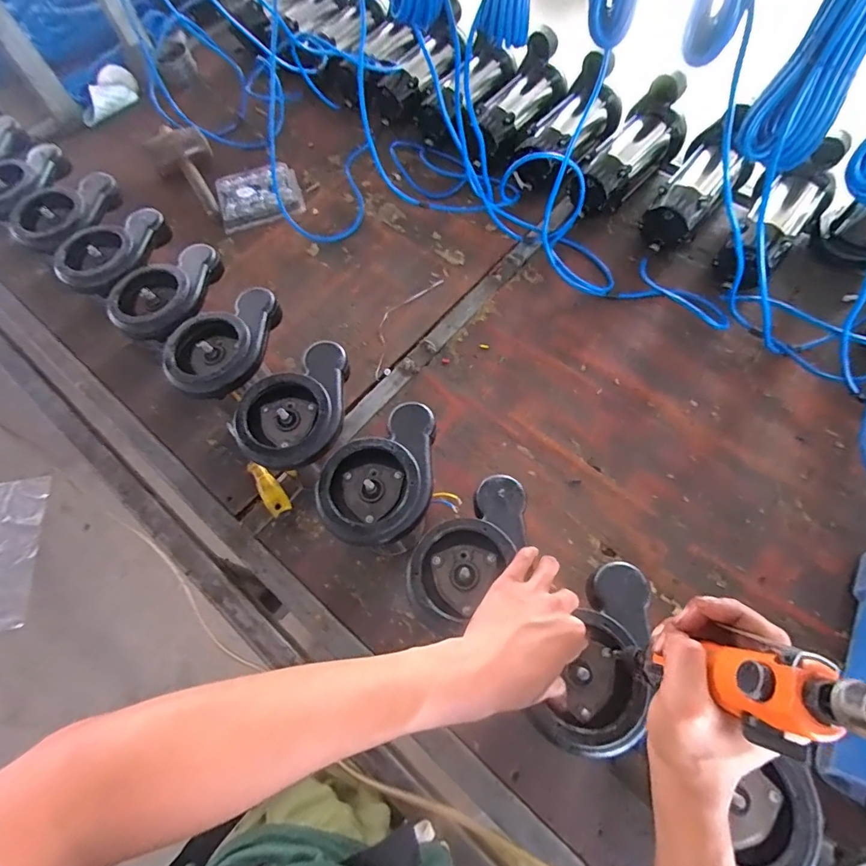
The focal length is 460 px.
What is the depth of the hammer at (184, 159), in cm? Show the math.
Edges: (144, 143), (218, 208)
Physical size parallel to the image plane ≈ 20.7 cm
Size in pixels = √((218 − 144)² + (208 − 143)²) = 98 px
Depth = focal length × physical size / size in pixels = 460 × 20.7 / 98 = 97.2 cm
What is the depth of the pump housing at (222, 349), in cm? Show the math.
Edges: (164, 373), (282, 313)
Physical size parallel to the image plane ≈ 17.5 cm
Size in pixels = √((282 − 164)² + (373 − 313)²) = 132 px
Depth = focal length × physical size / size in pixels = 460 × 17.5 / 132 = 61.0 cm
